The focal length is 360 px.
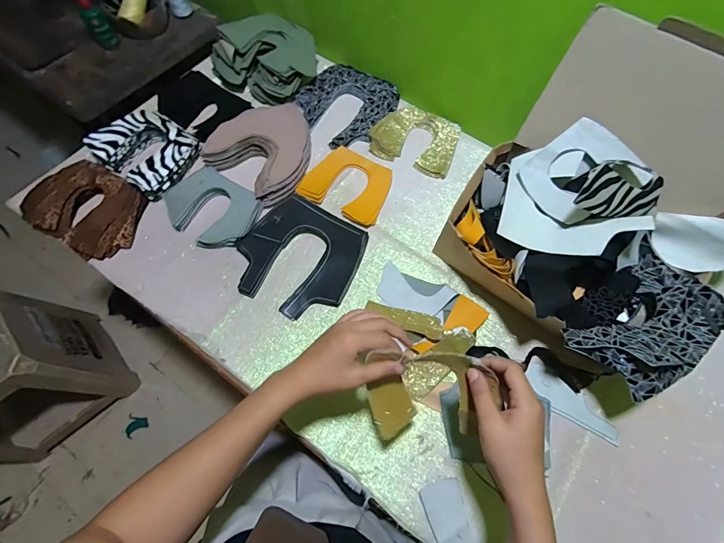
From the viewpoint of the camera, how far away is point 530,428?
31.2cm

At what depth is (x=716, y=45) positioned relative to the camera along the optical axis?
0.37 metres

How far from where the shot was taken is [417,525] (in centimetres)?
45.8

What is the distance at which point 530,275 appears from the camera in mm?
450

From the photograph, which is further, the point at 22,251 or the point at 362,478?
the point at 22,251

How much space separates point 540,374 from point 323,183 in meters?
0.47

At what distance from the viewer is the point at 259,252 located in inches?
23.09

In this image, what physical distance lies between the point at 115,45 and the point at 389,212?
2.271 ft

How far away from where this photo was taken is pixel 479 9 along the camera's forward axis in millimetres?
509

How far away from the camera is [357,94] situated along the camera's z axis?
717 mm

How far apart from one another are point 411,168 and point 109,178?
516mm

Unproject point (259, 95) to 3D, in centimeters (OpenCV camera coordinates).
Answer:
(-19.8, -34.5, 70.0)

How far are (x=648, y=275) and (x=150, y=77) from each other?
3.187 ft

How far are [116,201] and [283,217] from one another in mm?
280

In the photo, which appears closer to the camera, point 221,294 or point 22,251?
point 221,294

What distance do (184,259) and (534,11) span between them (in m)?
0.64

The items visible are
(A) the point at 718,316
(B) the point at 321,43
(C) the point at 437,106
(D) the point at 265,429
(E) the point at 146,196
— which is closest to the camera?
(D) the point at 265,429

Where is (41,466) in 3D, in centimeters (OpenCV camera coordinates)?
(-92.6, 56.3, 111.7)

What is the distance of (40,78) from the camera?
737mm

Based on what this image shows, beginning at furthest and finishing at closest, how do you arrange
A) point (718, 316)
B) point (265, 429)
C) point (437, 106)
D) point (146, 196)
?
point (437, 106) → point (146, 196) → point (718, 316) → point (265, 429)

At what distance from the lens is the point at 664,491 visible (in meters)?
0.46

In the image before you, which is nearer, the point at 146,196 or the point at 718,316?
the point at 718,316

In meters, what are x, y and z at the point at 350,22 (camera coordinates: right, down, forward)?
(-0.020, -0.467, 0.658)
